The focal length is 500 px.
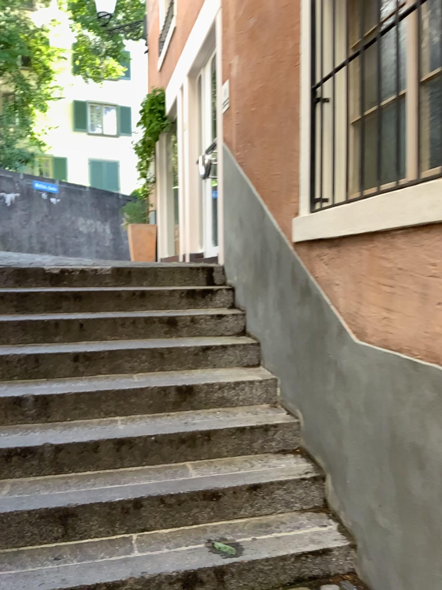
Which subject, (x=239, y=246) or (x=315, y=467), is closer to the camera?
(x=315, y=467)

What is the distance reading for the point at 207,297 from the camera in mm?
3766

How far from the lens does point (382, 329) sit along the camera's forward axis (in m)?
1.87

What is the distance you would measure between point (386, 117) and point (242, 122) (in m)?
1.60

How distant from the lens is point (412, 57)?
1.83m

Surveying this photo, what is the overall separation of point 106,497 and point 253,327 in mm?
1556

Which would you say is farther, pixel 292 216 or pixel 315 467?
pixel 292 216

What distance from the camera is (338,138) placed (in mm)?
2367

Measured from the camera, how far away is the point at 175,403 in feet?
8.95

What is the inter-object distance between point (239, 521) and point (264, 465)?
28cm

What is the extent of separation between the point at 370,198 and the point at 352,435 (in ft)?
3.20

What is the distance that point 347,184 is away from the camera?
7.29ft

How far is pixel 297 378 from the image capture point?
105 inches

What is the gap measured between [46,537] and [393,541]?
137 cm

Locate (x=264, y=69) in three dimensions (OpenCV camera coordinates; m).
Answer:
(0.26, -1.38, 3.06)

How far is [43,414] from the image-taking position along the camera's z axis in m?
2.55

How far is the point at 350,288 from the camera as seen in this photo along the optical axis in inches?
82.4

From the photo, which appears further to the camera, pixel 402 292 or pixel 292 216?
pixel 292 216

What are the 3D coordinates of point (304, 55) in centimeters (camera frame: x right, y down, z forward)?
(41, -118, 245)

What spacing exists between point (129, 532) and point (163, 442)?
488 millimetres

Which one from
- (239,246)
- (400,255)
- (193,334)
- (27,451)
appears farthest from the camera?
(239,246)

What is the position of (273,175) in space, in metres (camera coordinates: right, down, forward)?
(0.31, -0.69, 2.91)

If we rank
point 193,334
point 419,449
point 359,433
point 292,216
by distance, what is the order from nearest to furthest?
1. point 419,449
2. point 359,433
3. point 292,216
4. point 193,334
